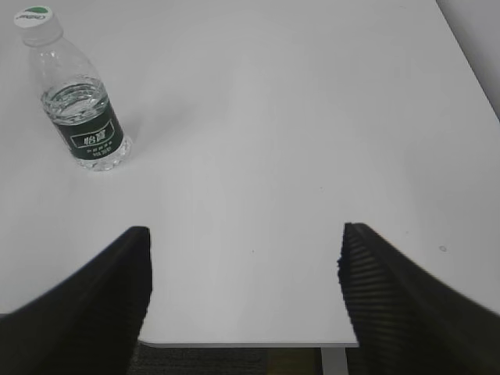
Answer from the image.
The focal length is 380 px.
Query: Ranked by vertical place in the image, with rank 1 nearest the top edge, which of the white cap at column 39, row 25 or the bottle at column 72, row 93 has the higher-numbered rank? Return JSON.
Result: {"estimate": "the bottle"}
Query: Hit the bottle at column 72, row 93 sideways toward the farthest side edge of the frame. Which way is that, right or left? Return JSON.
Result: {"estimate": "right"}
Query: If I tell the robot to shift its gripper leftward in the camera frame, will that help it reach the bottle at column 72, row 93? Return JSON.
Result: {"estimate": "yes"}
